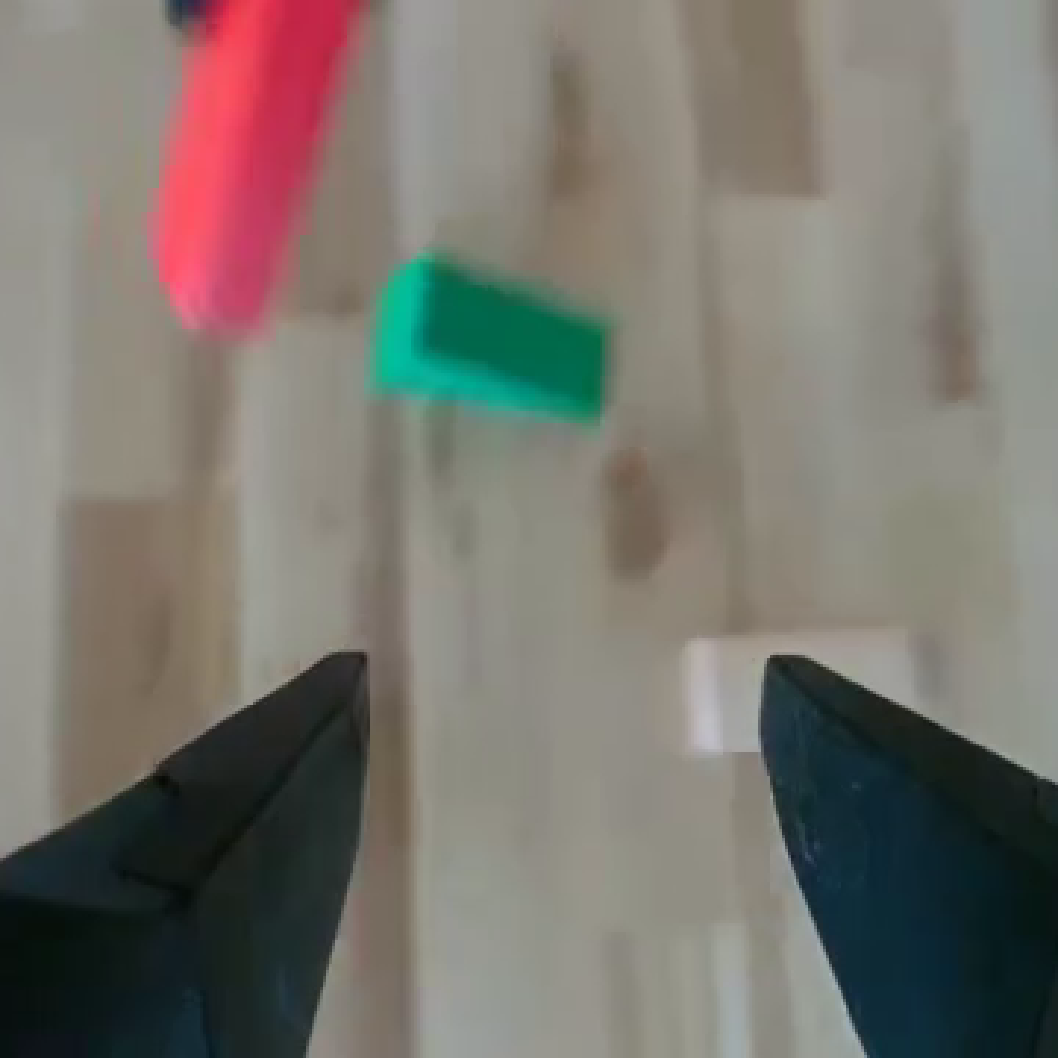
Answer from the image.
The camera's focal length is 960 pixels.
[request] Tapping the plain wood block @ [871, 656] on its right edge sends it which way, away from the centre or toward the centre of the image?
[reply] toward the centre
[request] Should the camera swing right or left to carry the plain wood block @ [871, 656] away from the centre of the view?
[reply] left
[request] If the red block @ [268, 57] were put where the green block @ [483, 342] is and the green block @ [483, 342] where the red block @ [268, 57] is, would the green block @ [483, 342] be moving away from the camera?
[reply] no
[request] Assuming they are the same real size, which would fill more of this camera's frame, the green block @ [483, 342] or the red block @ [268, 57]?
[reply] the red block
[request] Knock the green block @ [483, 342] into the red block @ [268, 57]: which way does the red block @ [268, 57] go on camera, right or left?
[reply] left
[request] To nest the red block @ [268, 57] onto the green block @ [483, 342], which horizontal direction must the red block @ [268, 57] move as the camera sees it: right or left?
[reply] right
